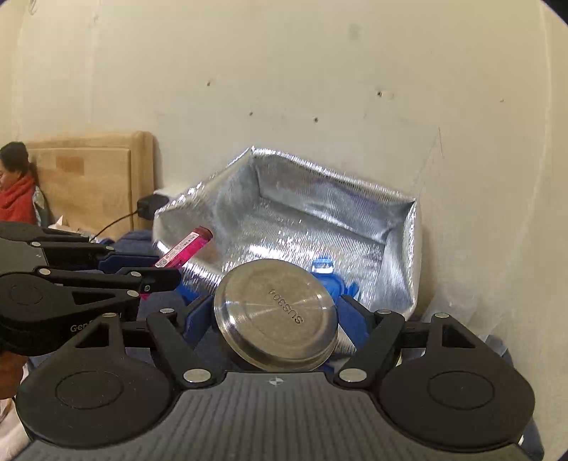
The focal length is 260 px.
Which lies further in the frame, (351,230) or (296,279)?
(351,230)

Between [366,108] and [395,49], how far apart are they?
11.7 cm

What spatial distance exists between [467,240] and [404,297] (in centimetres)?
22.3

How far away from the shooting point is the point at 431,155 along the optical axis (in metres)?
0.357

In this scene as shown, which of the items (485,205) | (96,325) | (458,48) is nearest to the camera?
(96,325)

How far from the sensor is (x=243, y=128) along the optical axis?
467 millimetres

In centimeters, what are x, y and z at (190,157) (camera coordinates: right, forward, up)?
(-18.4, 53.9, 16.9)

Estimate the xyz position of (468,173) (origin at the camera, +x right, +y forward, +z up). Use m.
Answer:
(0.307, 0.340, 0.101)

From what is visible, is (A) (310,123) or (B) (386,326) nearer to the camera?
(B) (386,326)

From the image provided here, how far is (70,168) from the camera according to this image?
655 millimetres

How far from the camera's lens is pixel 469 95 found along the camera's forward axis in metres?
0.291

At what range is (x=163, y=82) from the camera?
490 millimetres

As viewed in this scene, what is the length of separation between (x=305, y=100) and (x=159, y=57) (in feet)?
1.223

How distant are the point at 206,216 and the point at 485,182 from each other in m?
0.446

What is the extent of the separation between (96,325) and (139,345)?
1.6 centimetres

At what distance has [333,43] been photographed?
1.134 ft

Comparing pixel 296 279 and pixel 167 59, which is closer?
pixel 296 279

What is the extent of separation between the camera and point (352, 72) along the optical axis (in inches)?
14.04

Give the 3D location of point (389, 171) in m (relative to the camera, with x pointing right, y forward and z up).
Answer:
(0.182, 0.396, 0.106)

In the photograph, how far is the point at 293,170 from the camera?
0.390 metres

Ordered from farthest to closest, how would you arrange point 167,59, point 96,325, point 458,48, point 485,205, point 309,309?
point 167,59
point 485,205
point 458,48
point 309,309
point 96,325

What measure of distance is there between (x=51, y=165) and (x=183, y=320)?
1.068 m

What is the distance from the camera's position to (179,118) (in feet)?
1.680
